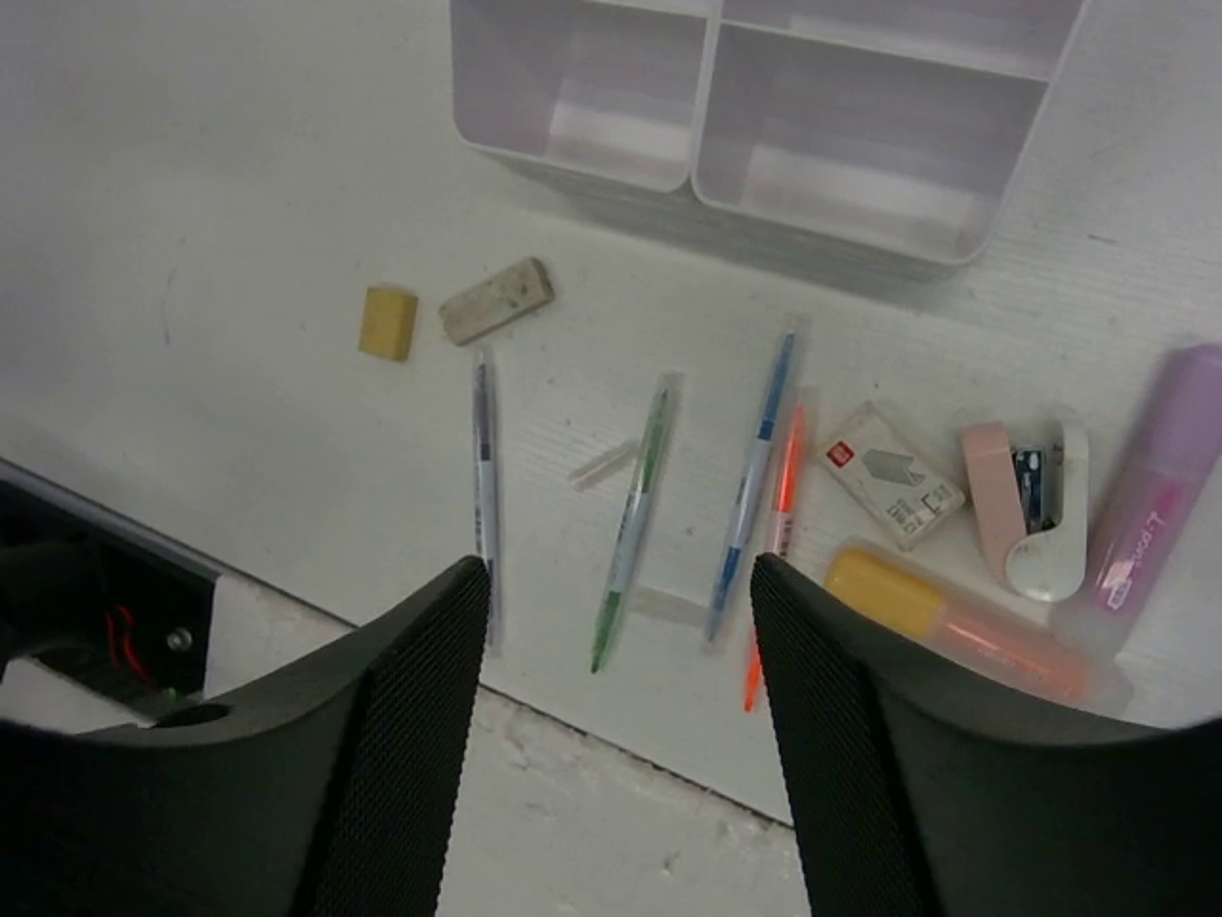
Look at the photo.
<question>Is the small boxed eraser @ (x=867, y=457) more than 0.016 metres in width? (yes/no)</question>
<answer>Yes.</answer>
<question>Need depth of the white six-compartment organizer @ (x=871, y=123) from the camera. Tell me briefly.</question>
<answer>Depth: 0.271 metres.</answer>
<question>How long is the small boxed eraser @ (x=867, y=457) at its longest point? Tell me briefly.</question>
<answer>close to 0.052 metres</answer>
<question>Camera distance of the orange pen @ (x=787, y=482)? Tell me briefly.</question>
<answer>Depth: 0.313 metres.</answer>
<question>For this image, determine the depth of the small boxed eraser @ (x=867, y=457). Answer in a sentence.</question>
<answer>That's 0.292 metres.</answer>
